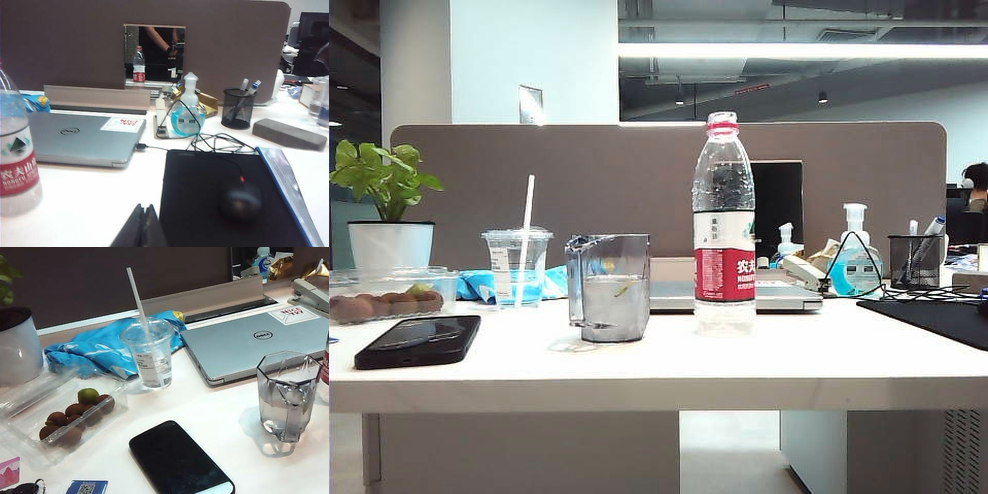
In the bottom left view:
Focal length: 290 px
(1) Need the mug seen at column 287, row 396's length. Reply in plain English.
Solution: Best guess, 11.7 centimeters.
(2) Quick check: the mug seen at column 287, row 396 wider than 5 centimeters?
Solution: yes
(3) Camera-to-mug seen at column 287, row 396 range? Reply in plain English.
Solution: Roughly 35.0 centimeters.
